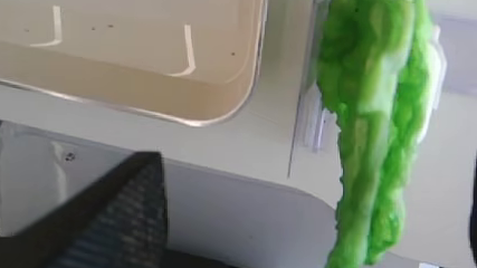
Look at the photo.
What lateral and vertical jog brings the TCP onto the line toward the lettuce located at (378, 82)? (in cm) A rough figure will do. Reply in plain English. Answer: Depth aside, aligning with the lettuce located at (378, 82) needs a move of 1 cm right and 2 cm up.
